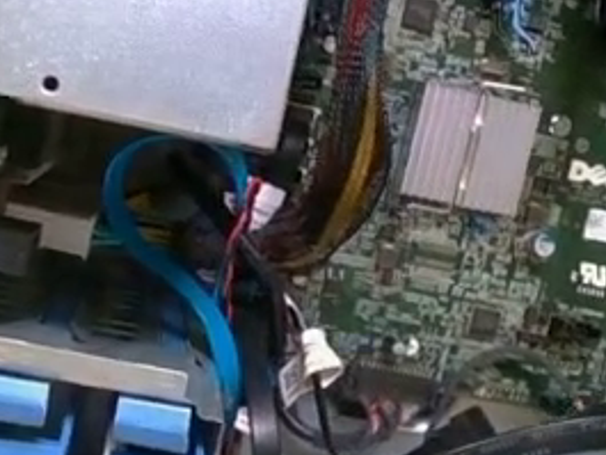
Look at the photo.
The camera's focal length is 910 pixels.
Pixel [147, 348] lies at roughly 0.21 metres from the camera.
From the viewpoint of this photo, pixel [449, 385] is 0.35 metres away.
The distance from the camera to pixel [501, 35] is 0.33 metres.
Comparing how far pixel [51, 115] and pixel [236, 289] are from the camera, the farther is pixel [236, 289].
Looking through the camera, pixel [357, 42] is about 0.25 metres away.
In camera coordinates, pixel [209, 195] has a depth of 0.25 metres.
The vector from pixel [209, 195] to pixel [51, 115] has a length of 0.05 metres.
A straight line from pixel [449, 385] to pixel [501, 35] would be 0.13 metres long.
